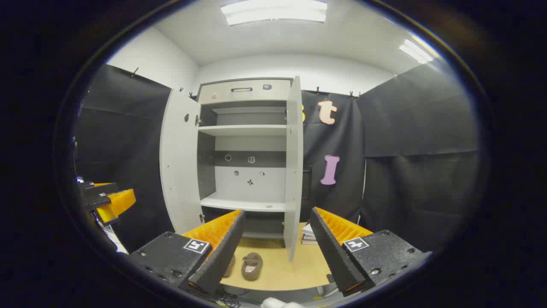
Pick the nearer of the surface at <330, 168> and the surface at <283, 257>.
the surface at <283, 257>
Distance from camera: which is greater, the cabinet at <244, 158> or the surface at <226, 90>?
the cabinet at <244, 158>
Can you see whether the surface at <308, 122> or the surface at <203, 151> is farther from the camera?
the surface at <308, 122>
